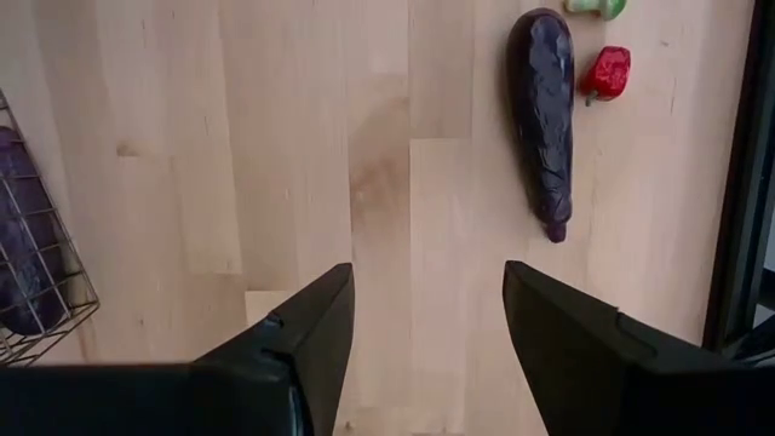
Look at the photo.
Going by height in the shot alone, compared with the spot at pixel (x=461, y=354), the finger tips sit higher.
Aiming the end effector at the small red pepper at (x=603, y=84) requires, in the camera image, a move up.
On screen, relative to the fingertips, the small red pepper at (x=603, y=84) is higher.
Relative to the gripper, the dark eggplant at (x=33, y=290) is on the left.
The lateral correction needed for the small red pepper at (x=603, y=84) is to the right.
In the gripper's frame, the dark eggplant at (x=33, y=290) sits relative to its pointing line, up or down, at 11 centimetres down.
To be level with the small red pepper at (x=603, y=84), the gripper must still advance 18 centimetres.
